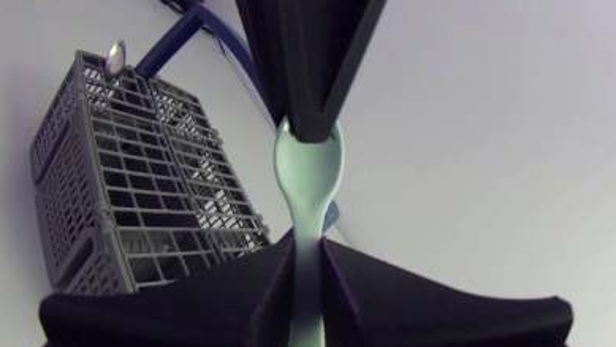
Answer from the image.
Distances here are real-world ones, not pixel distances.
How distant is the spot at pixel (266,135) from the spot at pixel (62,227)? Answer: As the crow flies, the spot at pixel (62,227) to the spot at pixel (266,135) is 616 millimeters.
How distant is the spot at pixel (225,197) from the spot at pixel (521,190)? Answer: As the crow flies, the spot at pixel (521,190) to the spot at pixel (225,197) is 583 millimeters.
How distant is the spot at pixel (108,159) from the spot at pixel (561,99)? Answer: As the crow flies, the spot at pixel (561,99) to the spot at pixel (108,159) is 749 millimeters.
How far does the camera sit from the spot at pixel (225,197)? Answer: The depth of the spot at pixel (225,197) is 287 millimeters.
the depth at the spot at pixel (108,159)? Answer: From the lens, the spot at pixel (108,159) is about 209 millimeters away.
